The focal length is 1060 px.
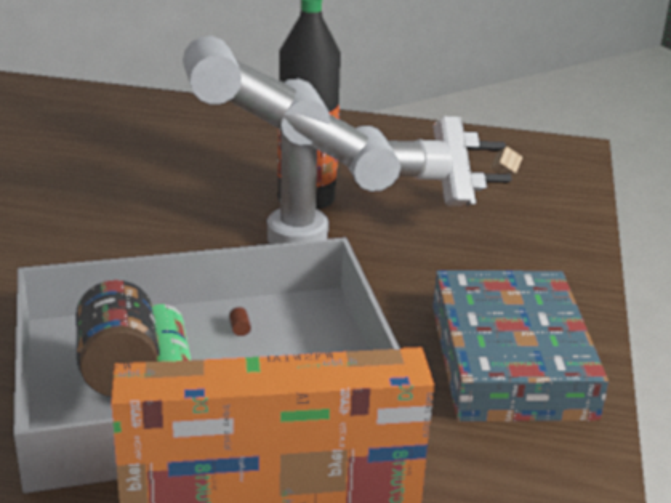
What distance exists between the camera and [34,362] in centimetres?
124.1

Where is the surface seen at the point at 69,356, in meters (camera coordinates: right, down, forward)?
(-0.309, 0.122, 1.253)

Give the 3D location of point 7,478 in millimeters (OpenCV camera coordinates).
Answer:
(-328, 227, 1086)

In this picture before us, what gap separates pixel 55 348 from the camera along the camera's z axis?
4.151 ft

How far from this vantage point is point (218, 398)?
0.912 metres

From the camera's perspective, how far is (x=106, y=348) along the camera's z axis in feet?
3.572

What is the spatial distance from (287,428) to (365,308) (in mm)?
355

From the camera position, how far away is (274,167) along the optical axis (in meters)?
1.691

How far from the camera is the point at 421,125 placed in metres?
1.850

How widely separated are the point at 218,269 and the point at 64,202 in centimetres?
35.3

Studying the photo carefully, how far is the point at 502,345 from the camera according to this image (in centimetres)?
120.7

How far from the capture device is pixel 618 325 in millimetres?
1347

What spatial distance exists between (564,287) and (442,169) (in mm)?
253

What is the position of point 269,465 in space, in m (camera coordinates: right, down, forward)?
(-0.059, 0.192, 0.959)

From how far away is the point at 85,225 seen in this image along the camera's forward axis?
4.975ft
